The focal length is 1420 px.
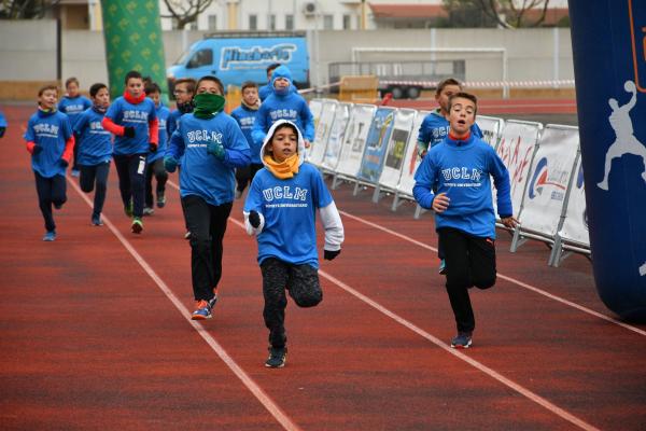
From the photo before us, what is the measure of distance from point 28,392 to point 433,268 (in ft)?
21.6

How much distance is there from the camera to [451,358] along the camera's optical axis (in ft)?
31.8

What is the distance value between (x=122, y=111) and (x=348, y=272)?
4.48 m

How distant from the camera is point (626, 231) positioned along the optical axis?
10.5 m

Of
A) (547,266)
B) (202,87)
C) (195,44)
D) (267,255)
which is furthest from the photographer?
(195,44)

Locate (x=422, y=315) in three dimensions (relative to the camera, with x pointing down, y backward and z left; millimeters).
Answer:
(807, -11508, -807)

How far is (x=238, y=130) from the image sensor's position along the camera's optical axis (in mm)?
11375

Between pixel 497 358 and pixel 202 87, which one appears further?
pixel 202 87

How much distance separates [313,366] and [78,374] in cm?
154

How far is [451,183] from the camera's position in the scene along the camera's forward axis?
32.9 ft

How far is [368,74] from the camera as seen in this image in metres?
58.4

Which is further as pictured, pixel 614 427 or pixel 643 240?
pixel 643 240

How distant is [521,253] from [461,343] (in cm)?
560

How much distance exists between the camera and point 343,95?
47.6 metres

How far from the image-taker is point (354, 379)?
29.4 ft

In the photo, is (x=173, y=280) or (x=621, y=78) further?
(x=173, y=280)

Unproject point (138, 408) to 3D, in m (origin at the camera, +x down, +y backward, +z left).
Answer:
(1.11, -8.13, 1.06)

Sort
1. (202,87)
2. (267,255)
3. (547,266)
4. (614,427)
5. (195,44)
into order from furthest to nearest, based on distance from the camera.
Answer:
(195,44), (547,266), (202,87), (267,255), (614,427)

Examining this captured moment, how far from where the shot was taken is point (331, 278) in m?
13.6

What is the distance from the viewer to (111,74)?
108 ft

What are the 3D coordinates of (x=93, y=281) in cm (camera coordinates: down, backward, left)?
(63, -1345, 218)

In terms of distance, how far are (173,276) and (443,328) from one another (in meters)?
3.65

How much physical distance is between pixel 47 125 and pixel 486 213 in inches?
310
